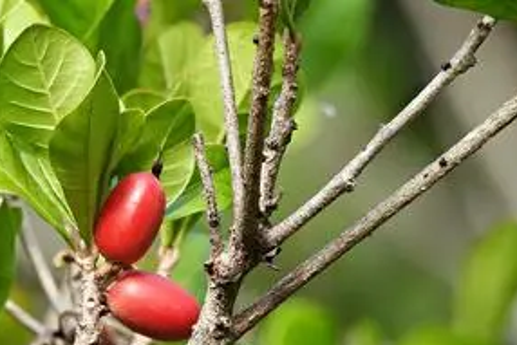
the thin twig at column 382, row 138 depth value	23.0 inches.
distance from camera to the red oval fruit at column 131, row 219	23.1 inches.
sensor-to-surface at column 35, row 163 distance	24.1 inches.
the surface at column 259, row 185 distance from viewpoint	21.8 inches.
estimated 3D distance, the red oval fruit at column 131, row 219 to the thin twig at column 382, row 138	2.4 inches.
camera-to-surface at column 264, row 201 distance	22.3 inches.
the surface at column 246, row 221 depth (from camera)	22.0 inches.
